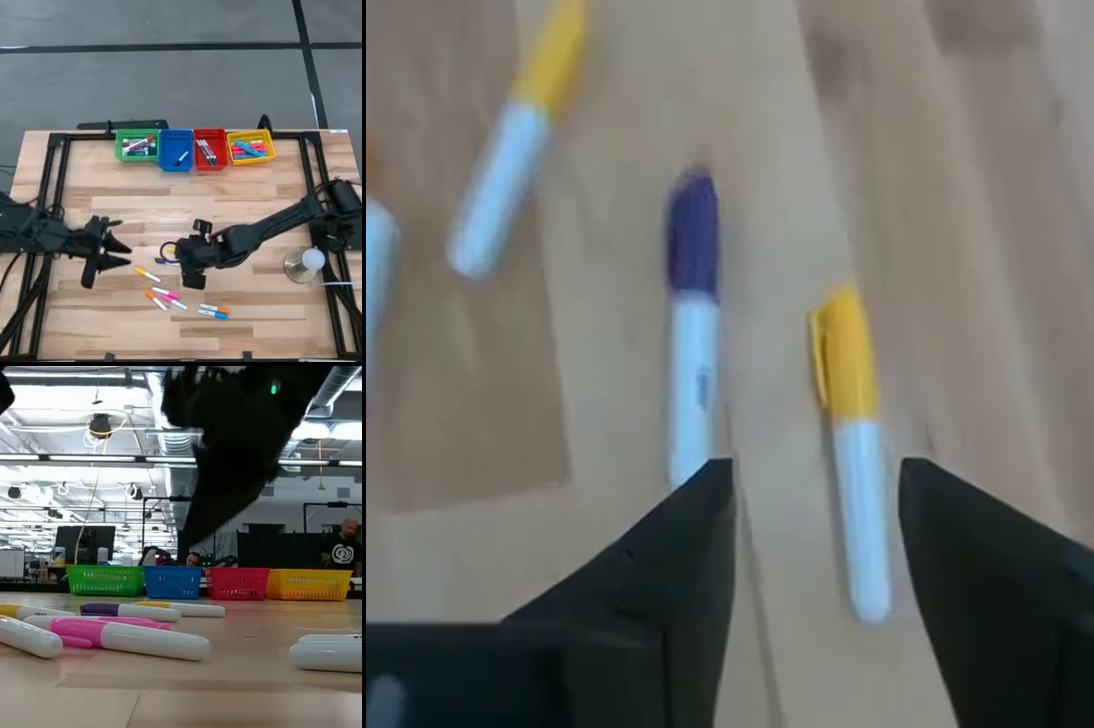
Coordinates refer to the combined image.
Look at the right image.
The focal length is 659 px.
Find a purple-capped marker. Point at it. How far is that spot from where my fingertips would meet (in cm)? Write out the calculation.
Where the fingertips would meet: at (818, 480), depth ≈ 10.9 cm
Purple-capped marker: at (692, 347), depth ≈ 17.2 cm
Forward = object depth − fingertip depth = 17.2 − 10.9 = 6.3 cm
Right of the fingertips ≈ -2.7 cm
Down from the fingertips ≈ -2.4 cm
Distance = √(forward² + right² + down²) = √(6.3² + (-2.7)² + (-2.4)²) = 7.3 cm
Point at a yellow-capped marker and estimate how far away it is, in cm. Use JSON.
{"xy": [852, 455], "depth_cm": 17.2}
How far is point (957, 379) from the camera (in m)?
0.188
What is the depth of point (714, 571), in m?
0.081
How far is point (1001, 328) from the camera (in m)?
0.193
